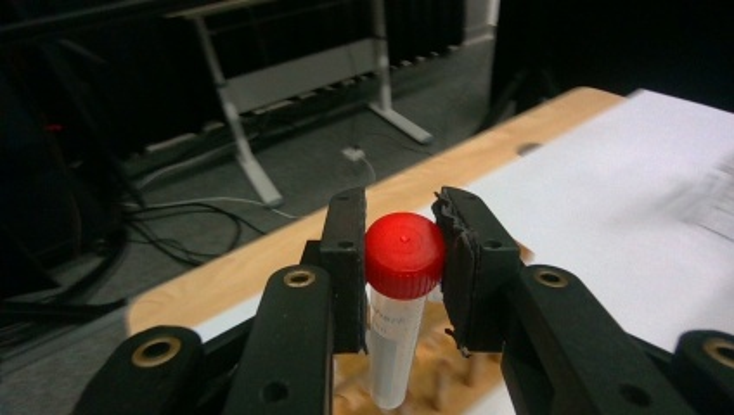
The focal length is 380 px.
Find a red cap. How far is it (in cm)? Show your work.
Location: (404, 239)
Edge pixels: (405, 213), (405, 298)
Apparent size = 298 - 213 = 85 px
Actual size ≈ 2.3 cm
Depth = focal length · actual size / apparent size = 380 · 2.3 / 85 = 10.3 cm
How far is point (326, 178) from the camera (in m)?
1.578
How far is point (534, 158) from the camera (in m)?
0.496
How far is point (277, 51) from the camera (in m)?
1.808
